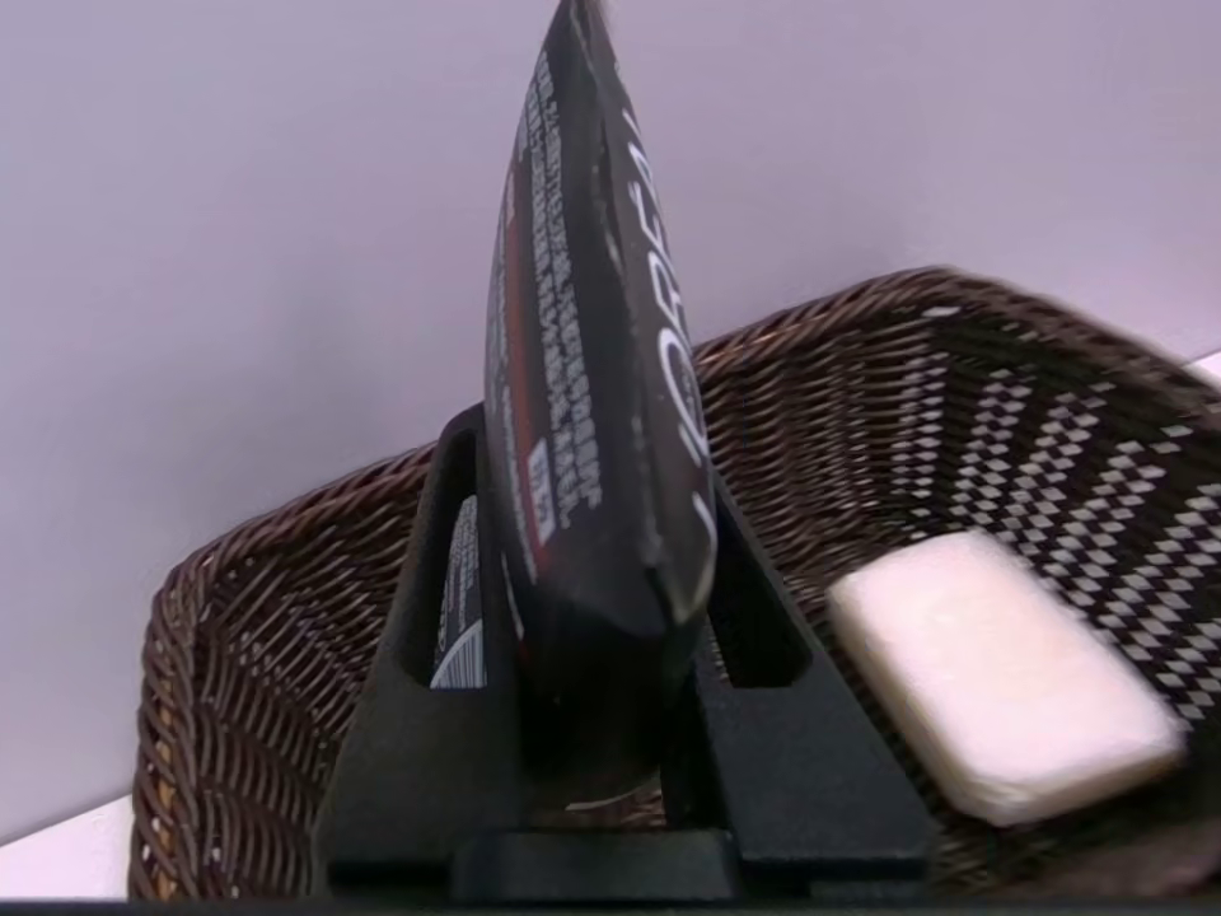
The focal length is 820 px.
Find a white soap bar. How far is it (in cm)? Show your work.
Location: (999, 676)
Opposite edges: (909, 744), (1081, 617)
Apparent size = √((1081 - 909)² + (744 - 617)²) = 214 px
Physical size ≈ 6.5 cm
Depth = focal length × physical size / apparent size = 820 × 6.5 / 214 = 24.9 cm
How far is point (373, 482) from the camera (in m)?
0.265
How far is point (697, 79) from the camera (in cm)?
23.2
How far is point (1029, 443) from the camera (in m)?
0.266
